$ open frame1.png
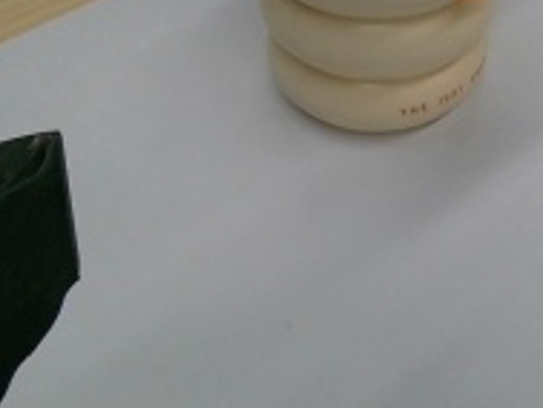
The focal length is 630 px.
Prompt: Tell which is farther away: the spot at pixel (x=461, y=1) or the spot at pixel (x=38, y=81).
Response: The spot at pixel (x=38, y=81)

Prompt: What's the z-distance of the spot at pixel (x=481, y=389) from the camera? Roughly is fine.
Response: 0.21 m

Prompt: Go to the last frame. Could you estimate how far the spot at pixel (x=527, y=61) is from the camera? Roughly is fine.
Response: 0.29 m

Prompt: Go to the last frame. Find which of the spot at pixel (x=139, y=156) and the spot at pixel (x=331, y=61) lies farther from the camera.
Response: The spot at pixel (x=139, y=156)

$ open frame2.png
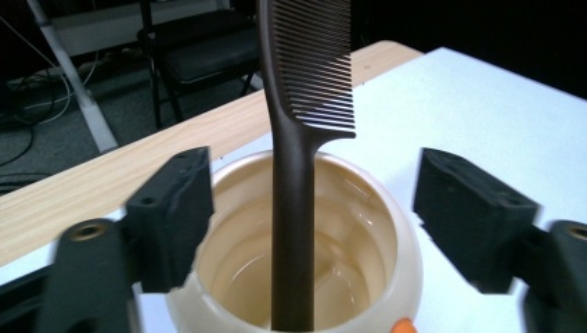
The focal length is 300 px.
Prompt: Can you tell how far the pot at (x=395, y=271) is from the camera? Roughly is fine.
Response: 0.10 m

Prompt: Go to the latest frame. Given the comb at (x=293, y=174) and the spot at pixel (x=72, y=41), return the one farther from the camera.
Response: The spot at pixel (x=72, y=41)

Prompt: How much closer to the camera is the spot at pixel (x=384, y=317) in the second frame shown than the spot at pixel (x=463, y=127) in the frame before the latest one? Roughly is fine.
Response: 0.18 m

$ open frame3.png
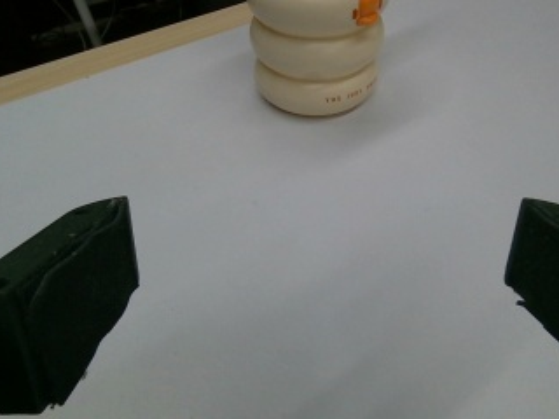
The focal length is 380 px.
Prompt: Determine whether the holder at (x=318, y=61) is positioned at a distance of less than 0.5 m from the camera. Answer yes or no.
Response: Yes

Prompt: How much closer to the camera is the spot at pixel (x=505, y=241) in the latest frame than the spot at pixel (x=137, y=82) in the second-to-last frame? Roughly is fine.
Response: 1.35 m

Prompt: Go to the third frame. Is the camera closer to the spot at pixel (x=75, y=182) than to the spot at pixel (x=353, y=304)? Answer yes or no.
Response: No

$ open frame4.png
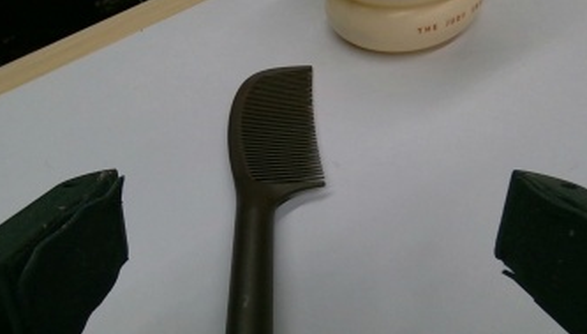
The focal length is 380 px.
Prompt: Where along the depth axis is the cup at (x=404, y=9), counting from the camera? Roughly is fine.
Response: 0.23 m

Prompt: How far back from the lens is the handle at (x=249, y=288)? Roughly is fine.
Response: 0.15 m

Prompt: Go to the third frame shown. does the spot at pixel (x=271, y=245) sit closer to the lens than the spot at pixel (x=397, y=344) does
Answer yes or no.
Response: No

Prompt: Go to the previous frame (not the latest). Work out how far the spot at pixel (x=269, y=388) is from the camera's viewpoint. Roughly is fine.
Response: 0.18 m

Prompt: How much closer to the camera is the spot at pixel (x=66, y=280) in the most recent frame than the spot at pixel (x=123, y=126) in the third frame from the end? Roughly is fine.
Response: 1.24 m

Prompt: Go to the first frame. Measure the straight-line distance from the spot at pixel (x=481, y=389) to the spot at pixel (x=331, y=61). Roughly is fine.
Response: 0.13 m

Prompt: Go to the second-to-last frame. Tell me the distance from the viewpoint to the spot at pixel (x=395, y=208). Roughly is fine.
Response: 0.24 m

